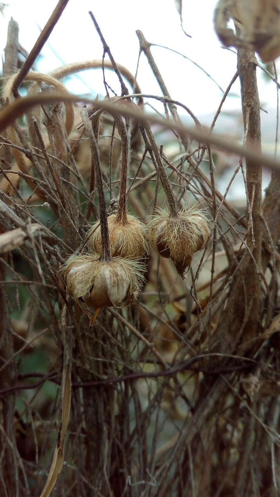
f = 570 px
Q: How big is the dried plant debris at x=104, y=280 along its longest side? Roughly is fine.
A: 2 centimeters
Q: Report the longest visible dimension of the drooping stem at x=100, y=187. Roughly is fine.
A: 4 centimeters
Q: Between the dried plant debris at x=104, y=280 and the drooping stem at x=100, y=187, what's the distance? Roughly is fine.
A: 2 centimeters
